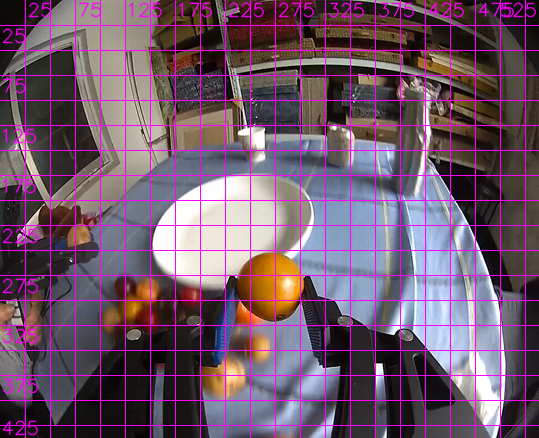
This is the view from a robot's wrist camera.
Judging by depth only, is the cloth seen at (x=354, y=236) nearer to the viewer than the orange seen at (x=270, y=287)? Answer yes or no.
No.
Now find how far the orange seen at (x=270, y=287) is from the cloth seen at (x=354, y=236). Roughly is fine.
230 mm.
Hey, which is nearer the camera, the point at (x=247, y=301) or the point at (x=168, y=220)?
The point at (x=247, y=301).
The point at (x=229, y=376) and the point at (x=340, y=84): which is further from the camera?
The point at (x=340, y=84).
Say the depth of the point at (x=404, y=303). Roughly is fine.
190 mm.
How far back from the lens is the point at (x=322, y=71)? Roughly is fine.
1038 mm.
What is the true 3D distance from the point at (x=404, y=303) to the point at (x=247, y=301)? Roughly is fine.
189 mm.
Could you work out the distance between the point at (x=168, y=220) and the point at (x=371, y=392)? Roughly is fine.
370 mm.
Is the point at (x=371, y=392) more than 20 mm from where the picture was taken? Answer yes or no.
Yes.
